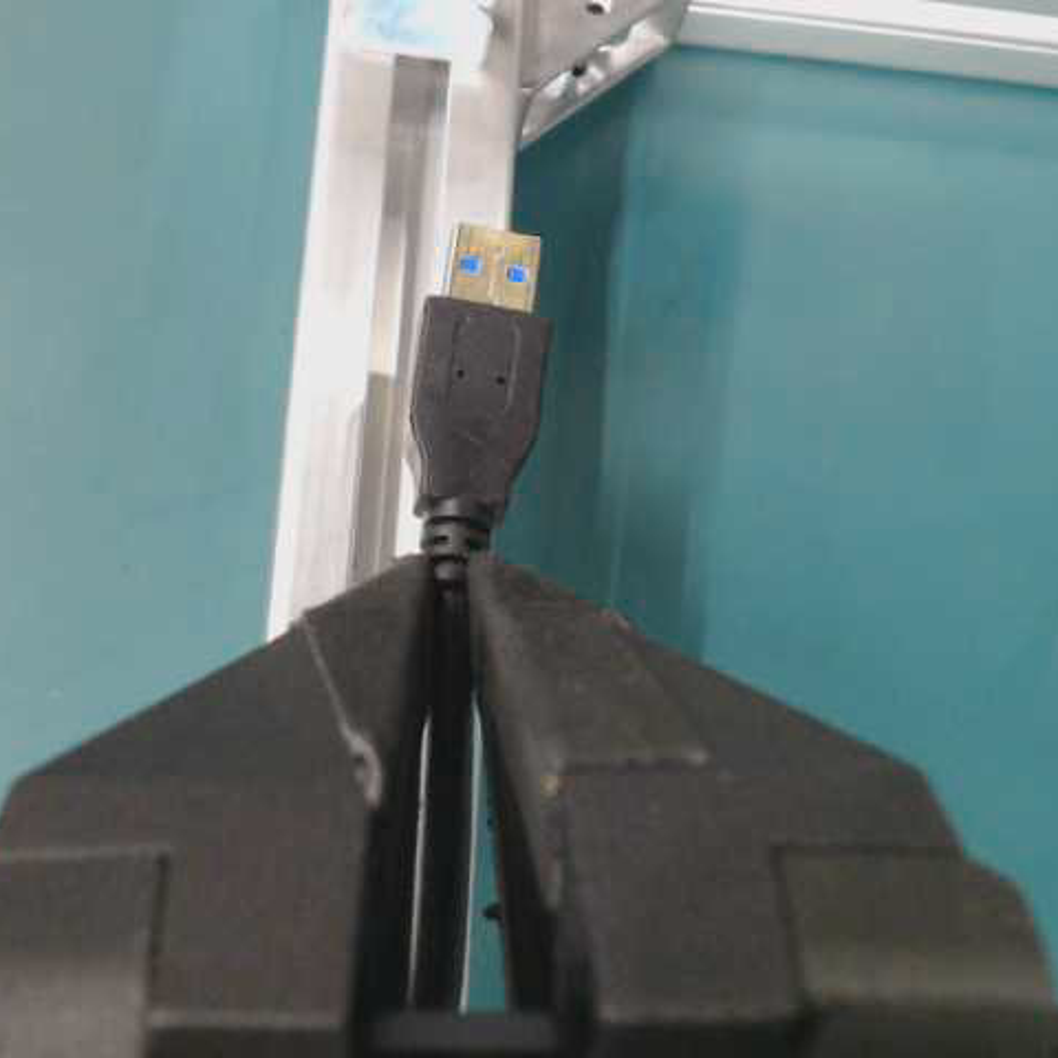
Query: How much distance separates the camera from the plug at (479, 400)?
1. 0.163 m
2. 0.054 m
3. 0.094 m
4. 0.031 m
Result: 1. 0.163 m
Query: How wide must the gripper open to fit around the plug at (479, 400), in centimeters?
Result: 1.5 cm.
